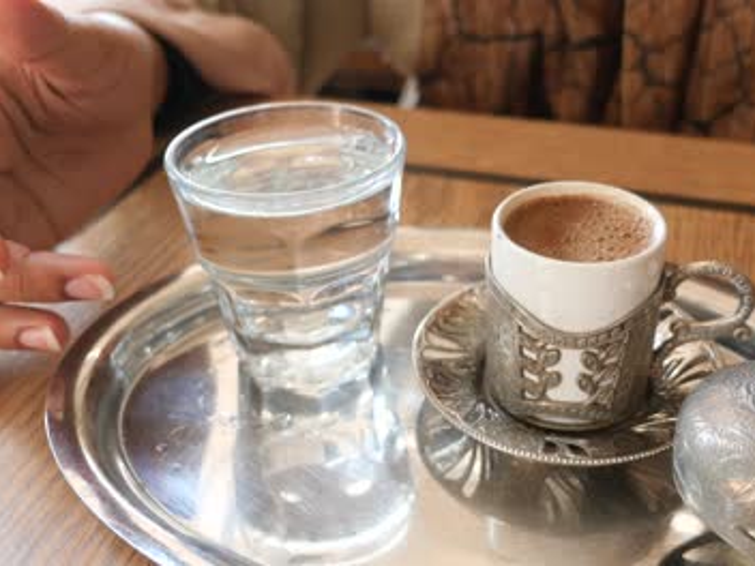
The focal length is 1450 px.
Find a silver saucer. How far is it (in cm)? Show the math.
Pixel: (524, 440)
Opposite edges: (415, 365), (674, 419)
Apparent size = sqrt((674 - 415)^2 + (419 - 365)^2) = 265 px
Real size: about 8.9 cm
Depth = focal length * real size / apparent size = 1450 * 8.9 / 265 = 48.7 cm
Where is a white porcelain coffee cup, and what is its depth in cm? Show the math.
Pixel: (586, 318)
Opposite edges: (485, 369), (726, 264)
Apparent size = sqrt((726 - 485)^2 + (369 - 264)^2) = 263 px
Real size: about 8.3 cm
Depth = focal length * real size / apparent size = 1450 * 8.3 / 263 = 45.8 cm
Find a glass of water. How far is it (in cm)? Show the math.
Pixel: (294, 234)
Opposite edges: (275, 103), (318, 395)
Apparent size = sqrt((318 - 275)^2 + (395 - 103)^2) = 295 px
Real size: about 10.4 cm
Depth = focal length * real size / apparent size = 1450 * 10.4 / 295 = 51.1 cm
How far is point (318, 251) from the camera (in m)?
0.497
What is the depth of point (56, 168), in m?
0.613
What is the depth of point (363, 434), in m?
0.493
